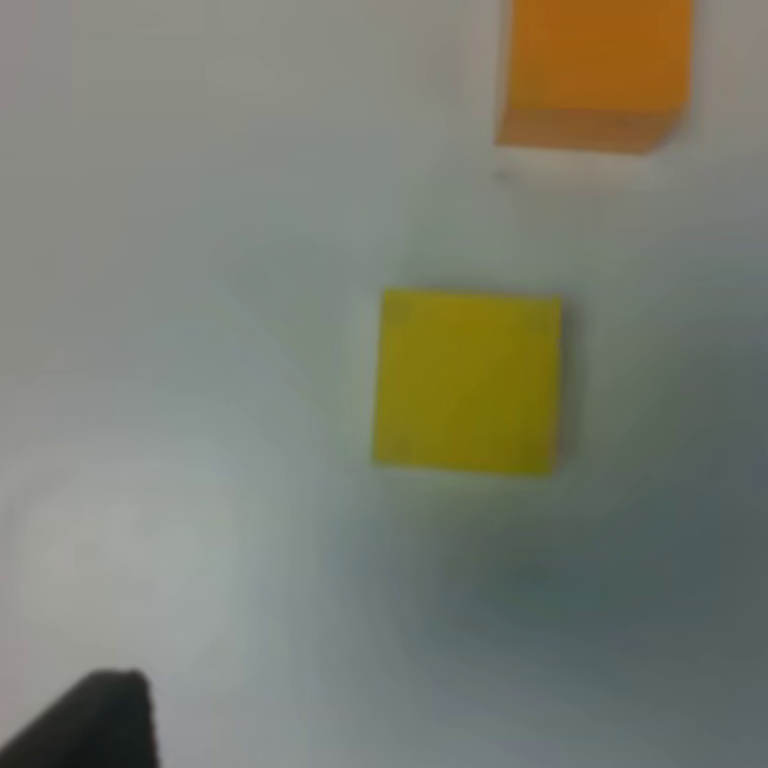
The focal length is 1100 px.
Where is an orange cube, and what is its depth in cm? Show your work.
Pixel: (596, 69)
Opposite edges: (504, 72), (691, 78)
Size in pixels = √((691 − 504)² + (78 − 72)²) = 187 px
Physical size ≈ 4.2 cm
Distance = focal length × physical size / size in pixels = 1100 × 4.2 / 187 = 24.7 cm
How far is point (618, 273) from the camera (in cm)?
28.8
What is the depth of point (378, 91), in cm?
28.7
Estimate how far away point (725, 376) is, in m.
0.288
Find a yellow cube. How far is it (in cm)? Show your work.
Pixel: (465, 382)
Opposite edges: (377, 377), (560, 387)
Size in pixels = √((560 − 377)² + (387 − 377)²) = 183 px
Physical size ≈ 4.1 cm
Distance = focal length × physical size / size in pixels = 1100 × 4.1 / 183 = 24.6 cm
